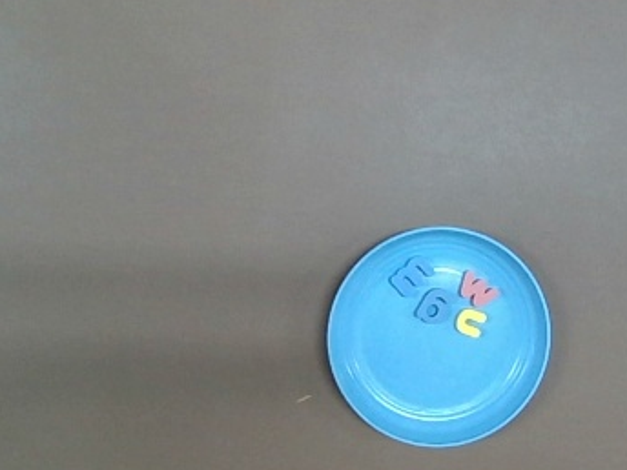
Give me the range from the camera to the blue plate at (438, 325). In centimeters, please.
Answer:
63.9 cm
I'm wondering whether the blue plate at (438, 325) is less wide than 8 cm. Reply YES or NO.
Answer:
NO
